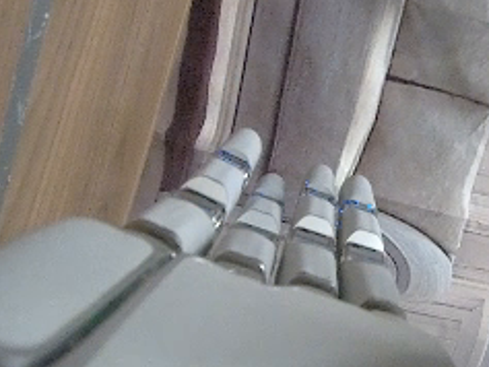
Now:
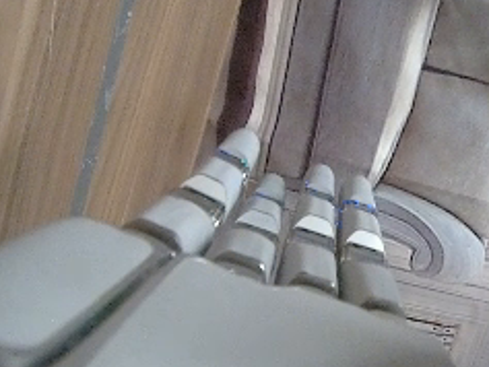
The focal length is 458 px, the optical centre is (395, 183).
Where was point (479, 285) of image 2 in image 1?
[448, 303]
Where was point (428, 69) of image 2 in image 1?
[392, 79]
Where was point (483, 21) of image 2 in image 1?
[448, 30]
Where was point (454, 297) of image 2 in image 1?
[420, 316]
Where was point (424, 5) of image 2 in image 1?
[386, 12]
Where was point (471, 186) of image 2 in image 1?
[437, 200]
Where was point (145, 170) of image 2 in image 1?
[76, 189]
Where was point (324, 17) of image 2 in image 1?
[281, 23]
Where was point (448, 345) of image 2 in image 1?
out of view
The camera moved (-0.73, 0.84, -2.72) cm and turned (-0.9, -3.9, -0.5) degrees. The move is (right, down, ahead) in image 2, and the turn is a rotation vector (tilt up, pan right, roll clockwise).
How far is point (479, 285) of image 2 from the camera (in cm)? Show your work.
In image 1: (448, 303)
Lens distortion: small, but non-square pixels can throw off triangulation
Estimated depth ≈ 62.3 cm
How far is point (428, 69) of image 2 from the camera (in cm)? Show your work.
In image 1: (392, 79)
Lens distortion: small, but non-square pixels can throw off triangulation
Estimated depth ≈ 60.0 cm
